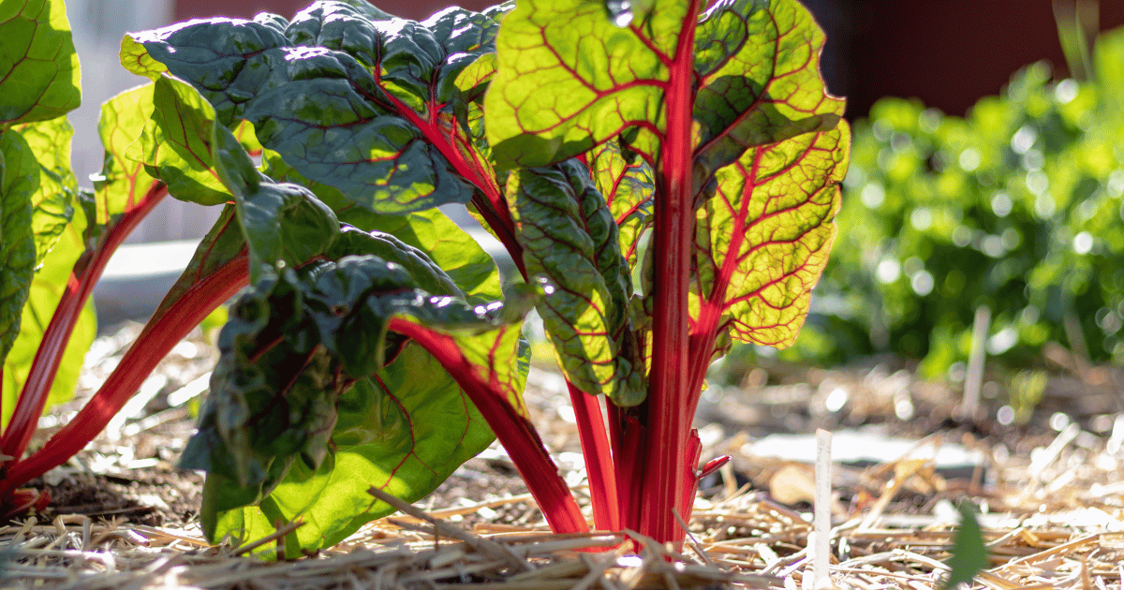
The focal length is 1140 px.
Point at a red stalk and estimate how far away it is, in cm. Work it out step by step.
Location: (506, 428)
Endpoints: (400, 318), (584, 532)
Span in the image = √((584 - 400)² + (532 - 318)²) = 282 px
True span ≈ 13.8 cm
Distance from the camera = focal length × true span / span in the image = 1140 × 13.8 / 282 = 55.8 cm
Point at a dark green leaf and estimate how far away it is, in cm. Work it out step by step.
Location: (341, 394)
Endpoints: (206, 516), (451, 287)
Span in the image = √((451 - 206)² + (516 - 287)²) = 335 px
True span ≈ 14.4 cm
Distance from the camera = focal length × true span / span in the image = 1140 × 14.4 / 335 = 49.0 cm
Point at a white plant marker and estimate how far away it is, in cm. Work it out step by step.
Location: (976, 364)
Endpoints: (967, 420), (984, 305)
Span in the image = √((984 - 967)² + (420 - 305)²) = 116 px
True span ≈ 13.8 cm
Distance from the camera = focal length × true span / span in the image = 1140 × 13.8 / 116 = 135.6 cm
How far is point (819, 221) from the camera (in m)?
0.607
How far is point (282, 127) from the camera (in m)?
0.522
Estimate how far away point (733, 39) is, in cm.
55.3
